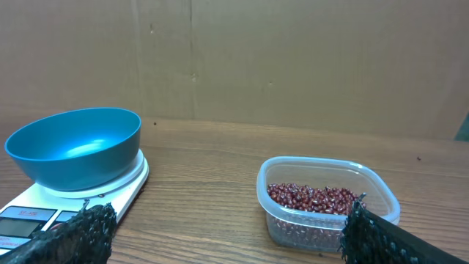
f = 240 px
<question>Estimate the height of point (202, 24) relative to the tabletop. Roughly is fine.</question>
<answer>24cm</answer>
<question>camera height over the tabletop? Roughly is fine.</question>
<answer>26cm</answer>
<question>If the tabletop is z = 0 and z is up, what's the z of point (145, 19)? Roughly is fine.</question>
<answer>24cm</answer>
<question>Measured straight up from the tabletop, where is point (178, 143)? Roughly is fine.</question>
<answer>0cm</answer>
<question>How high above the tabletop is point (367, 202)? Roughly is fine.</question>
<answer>4cm</answer>
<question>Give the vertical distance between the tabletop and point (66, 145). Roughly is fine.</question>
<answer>6cm</answer>
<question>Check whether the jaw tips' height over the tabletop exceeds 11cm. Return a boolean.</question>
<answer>True</answer>
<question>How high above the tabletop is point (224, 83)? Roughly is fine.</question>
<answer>10cm</answer>
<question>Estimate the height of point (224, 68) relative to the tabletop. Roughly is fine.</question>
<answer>14cm</answer>
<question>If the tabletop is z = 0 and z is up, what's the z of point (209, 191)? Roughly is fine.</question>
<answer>0cm</answer>
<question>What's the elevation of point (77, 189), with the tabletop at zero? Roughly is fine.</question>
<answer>5cm</answer>
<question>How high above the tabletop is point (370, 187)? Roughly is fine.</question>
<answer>6cm</answer>
